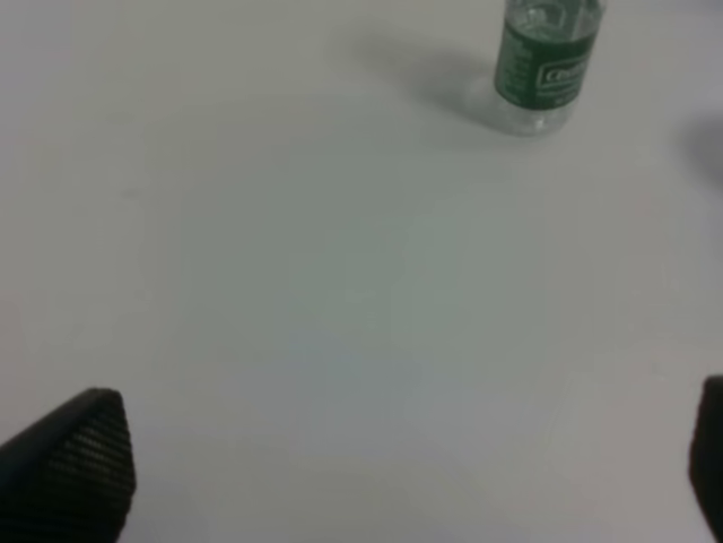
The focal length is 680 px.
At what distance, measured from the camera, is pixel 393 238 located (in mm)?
419

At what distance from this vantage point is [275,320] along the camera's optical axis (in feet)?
1.247

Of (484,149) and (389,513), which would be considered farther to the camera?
(484,149)

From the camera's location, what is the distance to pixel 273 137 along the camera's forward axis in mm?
475

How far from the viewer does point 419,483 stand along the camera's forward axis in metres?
0.323

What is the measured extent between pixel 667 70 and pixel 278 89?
11.60 inches

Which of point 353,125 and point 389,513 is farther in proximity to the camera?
point 353,125

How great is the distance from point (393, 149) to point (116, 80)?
216 mm

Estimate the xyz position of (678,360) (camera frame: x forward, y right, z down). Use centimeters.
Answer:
(36.8, 16.5, 4.5)

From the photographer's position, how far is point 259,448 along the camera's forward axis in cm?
33.3

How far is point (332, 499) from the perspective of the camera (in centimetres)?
31.8

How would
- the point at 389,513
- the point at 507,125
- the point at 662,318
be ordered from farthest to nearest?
1. the point at 507,125
2. the point at 662,318
3. the point at 389,513

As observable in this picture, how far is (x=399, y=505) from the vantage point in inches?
12.47

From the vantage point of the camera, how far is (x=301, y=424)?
34.1 cm

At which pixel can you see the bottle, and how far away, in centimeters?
(545, 58), 41.6 centimeters

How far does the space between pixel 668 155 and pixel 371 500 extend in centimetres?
31.0

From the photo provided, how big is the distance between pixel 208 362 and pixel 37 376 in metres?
0.086

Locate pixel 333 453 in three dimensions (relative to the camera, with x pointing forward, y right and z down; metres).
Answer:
(0.332, -0.016, 0.086)
